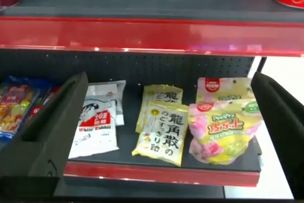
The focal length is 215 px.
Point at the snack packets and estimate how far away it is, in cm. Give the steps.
Location: (163, 132)
Opposite edges: (142, 125), (185, 135)
Apparent span = √((185 − 142)² + (135 − 125)²) = 44 px
Physical span ≈ 12.5 cm
Distance = focal length × physical span ÷ apparent span = 215 × 12.5 ÷ 44 = 61.1 cm
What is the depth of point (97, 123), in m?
0.615
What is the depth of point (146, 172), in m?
0.570
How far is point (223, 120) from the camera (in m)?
0.483
